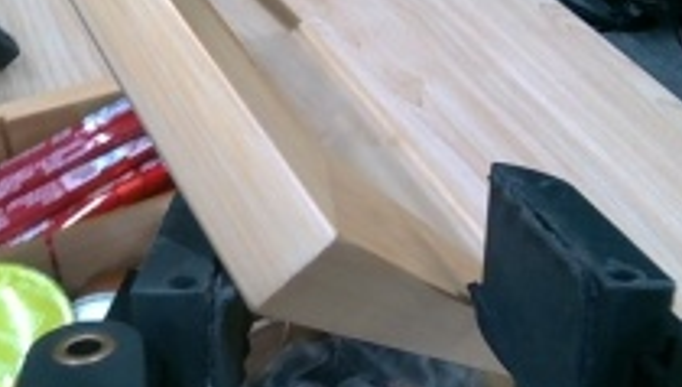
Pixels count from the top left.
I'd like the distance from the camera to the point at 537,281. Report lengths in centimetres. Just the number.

8.7

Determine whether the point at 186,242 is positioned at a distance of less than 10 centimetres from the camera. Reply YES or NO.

YES.

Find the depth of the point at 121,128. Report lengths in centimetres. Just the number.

31.4

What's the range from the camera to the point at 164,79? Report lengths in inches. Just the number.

3.3

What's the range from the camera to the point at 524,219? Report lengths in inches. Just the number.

3.6

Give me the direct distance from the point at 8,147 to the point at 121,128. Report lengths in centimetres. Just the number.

5.3

